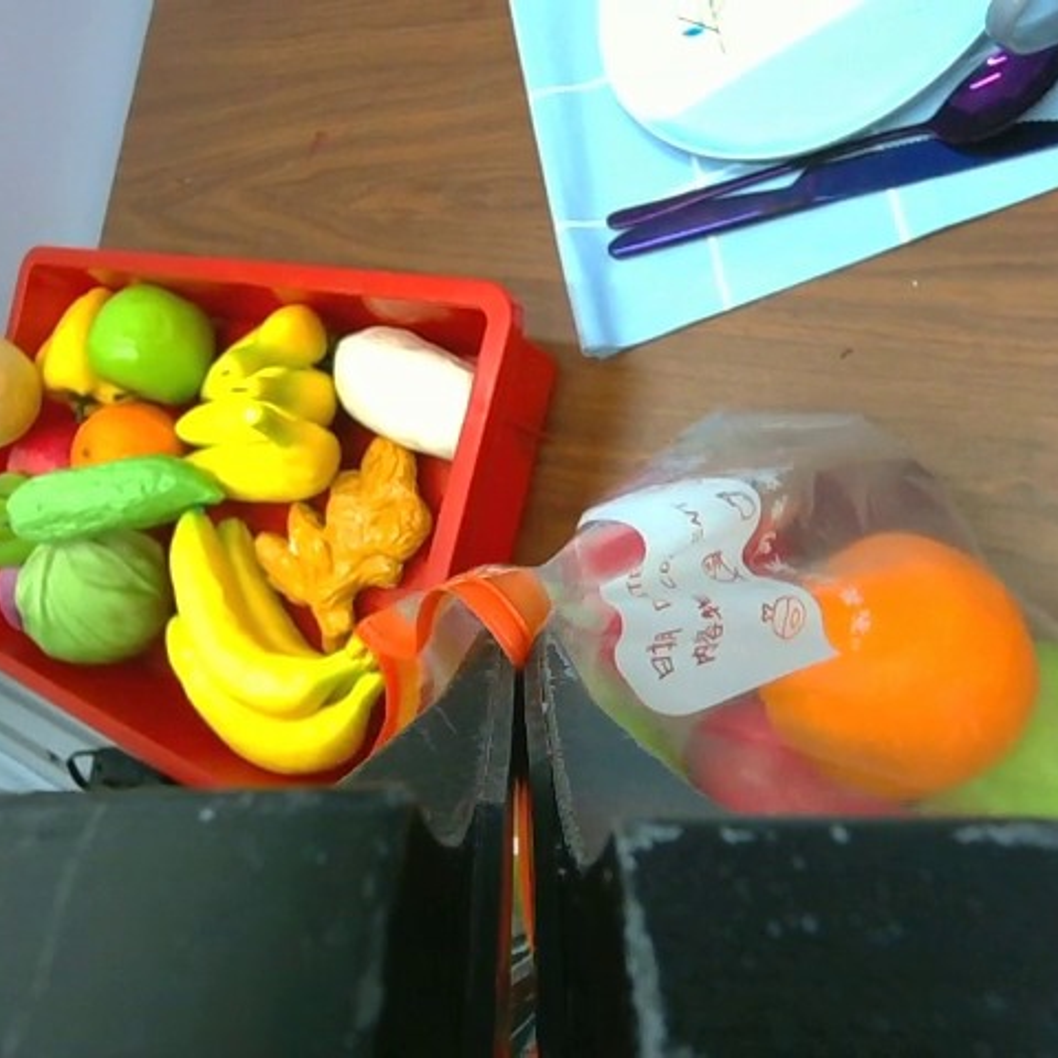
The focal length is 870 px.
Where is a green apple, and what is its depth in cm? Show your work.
Location: (150, 342)
Endpoints: (95, 318), (206, 367)
Size in the image = sqrt((206 - 95)^2 + (367 - 318)^2) = 121 px
True size ≈ 7.4 cm
Depth = focal length * true size / size in the image = 870 * 7.4 / 121 = 53.2 cm
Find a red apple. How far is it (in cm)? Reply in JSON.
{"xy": [42, 452], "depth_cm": 59.5}
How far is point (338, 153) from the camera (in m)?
0.57
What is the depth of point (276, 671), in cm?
46.8
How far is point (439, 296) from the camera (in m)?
0.41
